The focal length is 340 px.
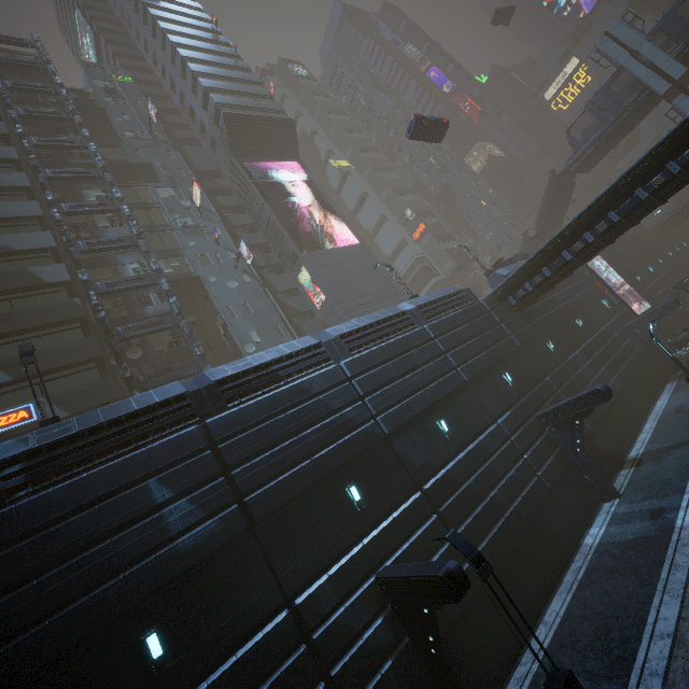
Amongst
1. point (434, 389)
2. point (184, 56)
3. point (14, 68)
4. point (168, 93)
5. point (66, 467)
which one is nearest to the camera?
point (66, 467)

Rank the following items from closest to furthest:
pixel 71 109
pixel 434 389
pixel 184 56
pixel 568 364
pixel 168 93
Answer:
pixel 434 389
pixel 568 364
pixel 71 109
pixel 184 56
pixel 168 93

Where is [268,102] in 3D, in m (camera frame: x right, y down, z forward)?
(-9.27, -29.51, 42.06)

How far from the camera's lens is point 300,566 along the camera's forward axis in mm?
10461

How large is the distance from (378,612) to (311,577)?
7.60 ft

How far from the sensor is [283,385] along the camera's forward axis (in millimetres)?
13727

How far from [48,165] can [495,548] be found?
4307 centimetres

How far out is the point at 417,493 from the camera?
13.1m

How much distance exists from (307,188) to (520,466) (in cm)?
4325

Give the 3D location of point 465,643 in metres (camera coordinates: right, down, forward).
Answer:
(3.92, 9.66, 11.14)

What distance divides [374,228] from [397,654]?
61.3 metres

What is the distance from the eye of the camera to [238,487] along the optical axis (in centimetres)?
1076

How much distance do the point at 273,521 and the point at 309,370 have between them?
5.89m

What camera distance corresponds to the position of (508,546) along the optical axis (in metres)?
13.4

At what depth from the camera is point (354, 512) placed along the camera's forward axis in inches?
471

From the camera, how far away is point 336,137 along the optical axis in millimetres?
67062

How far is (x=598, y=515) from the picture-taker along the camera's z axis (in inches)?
637

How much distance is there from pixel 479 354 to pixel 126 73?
52.2 m

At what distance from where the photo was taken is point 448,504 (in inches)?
525

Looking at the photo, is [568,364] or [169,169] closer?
[568,364]

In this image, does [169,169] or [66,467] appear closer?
[66,467]

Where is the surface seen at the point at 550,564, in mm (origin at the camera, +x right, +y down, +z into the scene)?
(8345, 8912, 13945)

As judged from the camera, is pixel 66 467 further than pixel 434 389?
No
